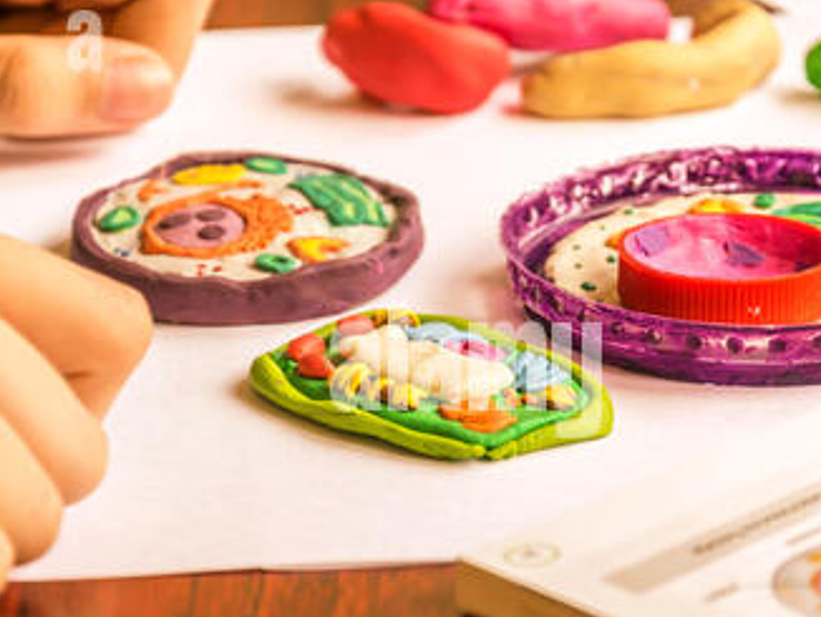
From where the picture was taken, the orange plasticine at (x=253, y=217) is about 0.43 meters away.
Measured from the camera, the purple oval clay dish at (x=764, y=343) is 0.38 meters away.
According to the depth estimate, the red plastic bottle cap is 0.40 meters from the camera.
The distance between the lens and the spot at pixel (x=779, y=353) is 0.39 meters.
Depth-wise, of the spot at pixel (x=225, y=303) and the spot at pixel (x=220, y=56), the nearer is the spot at pixel (x=225, y=303).
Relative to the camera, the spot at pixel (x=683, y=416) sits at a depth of 0.38 meters.
